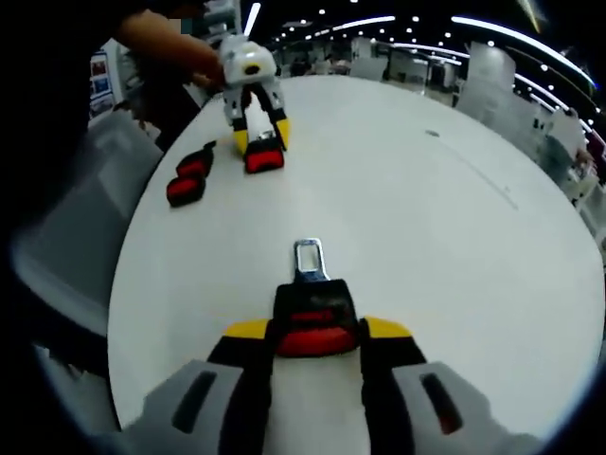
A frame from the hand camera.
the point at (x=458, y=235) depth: 17.1 centimetres
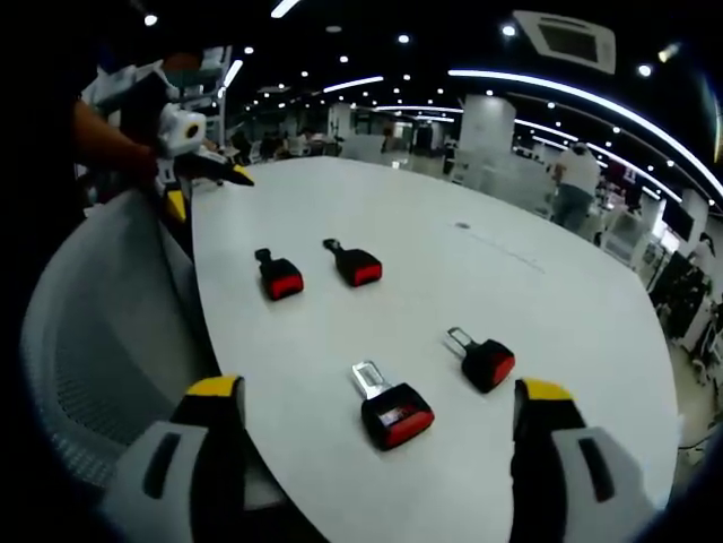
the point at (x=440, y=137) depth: 485.7 centimetres
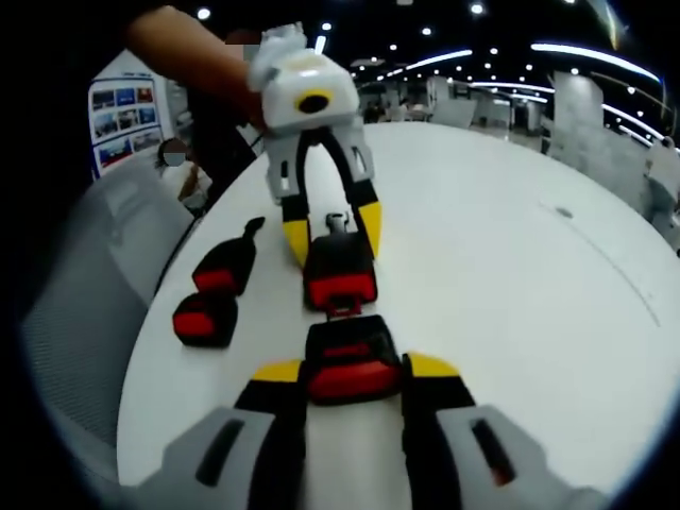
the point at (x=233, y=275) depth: 17.3 centimetres
